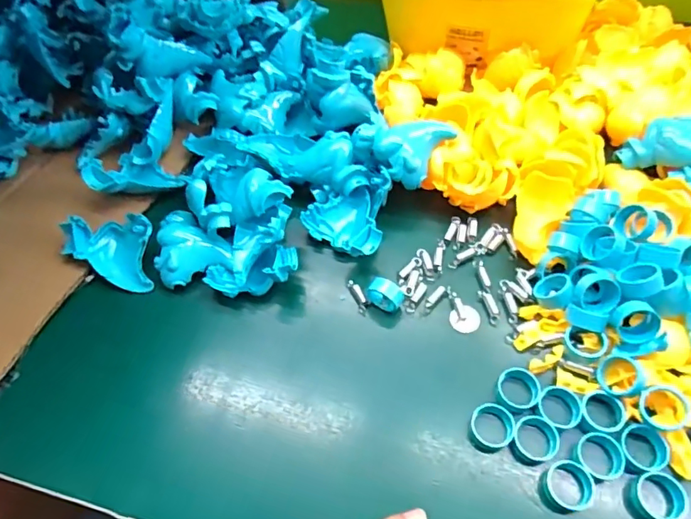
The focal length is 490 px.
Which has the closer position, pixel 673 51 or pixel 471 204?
pixel 471 204

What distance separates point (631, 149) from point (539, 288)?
0.144 metres

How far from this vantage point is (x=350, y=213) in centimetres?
39.1

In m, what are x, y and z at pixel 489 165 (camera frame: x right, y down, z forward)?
(0.108, -0.071, 0.372)

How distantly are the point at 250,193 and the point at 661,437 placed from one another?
0.305 meters

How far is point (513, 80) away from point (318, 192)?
20.2cm

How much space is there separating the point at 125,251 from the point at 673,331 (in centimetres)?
38.7

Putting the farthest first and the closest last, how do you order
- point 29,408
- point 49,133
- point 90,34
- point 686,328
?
point 90,34
point 49,133
point 29,408
point 686,328

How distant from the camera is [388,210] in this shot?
0.406m

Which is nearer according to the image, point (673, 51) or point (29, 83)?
point (673, 51)

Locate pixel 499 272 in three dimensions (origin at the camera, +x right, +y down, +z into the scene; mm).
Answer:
(114, 9, 366)

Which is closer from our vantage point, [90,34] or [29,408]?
[29,408]

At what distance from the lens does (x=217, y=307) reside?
36.6cm

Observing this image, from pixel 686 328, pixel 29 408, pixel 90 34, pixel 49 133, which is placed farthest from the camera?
pixel 90 34

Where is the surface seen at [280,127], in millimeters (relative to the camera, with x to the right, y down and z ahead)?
(-59, -120, 448)

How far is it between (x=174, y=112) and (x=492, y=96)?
274 mm

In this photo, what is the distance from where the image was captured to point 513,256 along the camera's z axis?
0.372 meters

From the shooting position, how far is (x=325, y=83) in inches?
16.27

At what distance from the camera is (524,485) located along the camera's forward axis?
288mm

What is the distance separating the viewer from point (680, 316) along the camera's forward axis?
315 mm

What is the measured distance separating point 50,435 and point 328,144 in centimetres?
31.0

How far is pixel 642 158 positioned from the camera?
0.384 m

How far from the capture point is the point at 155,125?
420 millimetres
